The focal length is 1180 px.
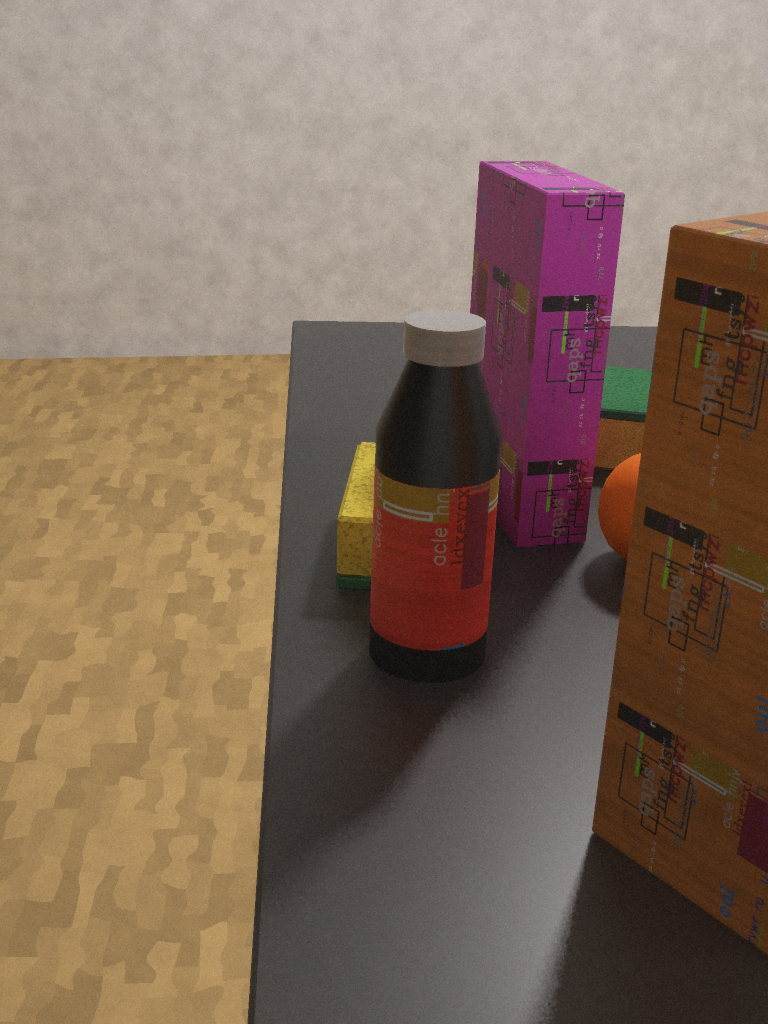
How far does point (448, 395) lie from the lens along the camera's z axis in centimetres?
42.6

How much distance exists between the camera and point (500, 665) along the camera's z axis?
481mm

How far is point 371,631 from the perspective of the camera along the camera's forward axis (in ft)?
1.570

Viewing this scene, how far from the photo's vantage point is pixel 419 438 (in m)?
0.428

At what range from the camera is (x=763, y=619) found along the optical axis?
0.313 metres

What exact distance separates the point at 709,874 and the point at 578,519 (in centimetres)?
25.5

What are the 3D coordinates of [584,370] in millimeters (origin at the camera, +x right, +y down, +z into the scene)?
(94, -66, 550)

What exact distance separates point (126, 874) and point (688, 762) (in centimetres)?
114.5

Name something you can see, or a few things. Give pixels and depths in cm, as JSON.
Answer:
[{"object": "box", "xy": [545, 336], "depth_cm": 53.8}]

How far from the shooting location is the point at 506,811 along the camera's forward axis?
0.396 metres

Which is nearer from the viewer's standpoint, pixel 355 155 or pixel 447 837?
pixel 447 837

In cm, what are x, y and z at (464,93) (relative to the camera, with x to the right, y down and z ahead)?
(21.0, -109.1, 306.7)

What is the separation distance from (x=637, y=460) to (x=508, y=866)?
0.239 metres

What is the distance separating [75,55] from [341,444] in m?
2.531

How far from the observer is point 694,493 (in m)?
0.321

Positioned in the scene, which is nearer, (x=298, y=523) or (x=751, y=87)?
(x=298, y=523)

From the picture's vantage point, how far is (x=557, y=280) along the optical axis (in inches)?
20.81

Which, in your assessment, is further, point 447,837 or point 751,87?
point 751,87
